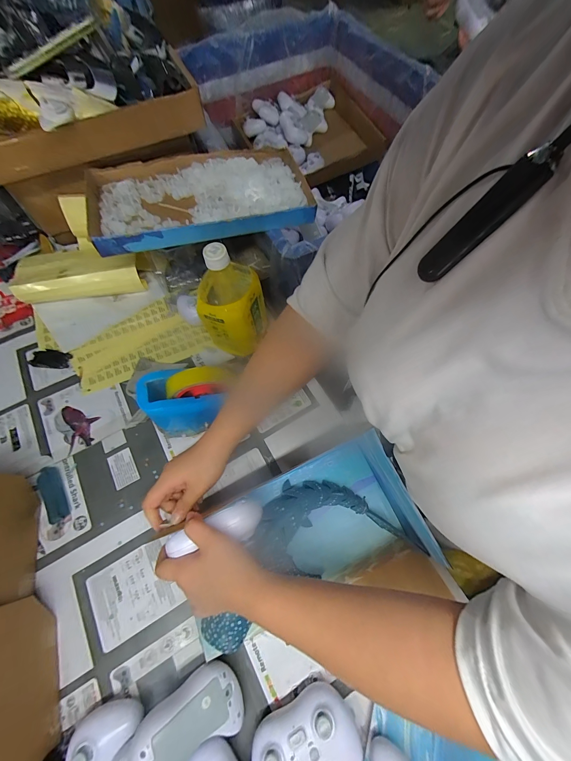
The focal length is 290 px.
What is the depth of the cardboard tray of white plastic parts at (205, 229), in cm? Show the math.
Opposite edges: (87, 216), (308, 184)
Real size ≈ 39.3 cm
Size in the image = sqrt((308 - 87)^2 + (216 - 184)^2) = 223 px
Depth = focal length * real size / size in the image = 290 * 39.3 / 223 = 51.1 cm
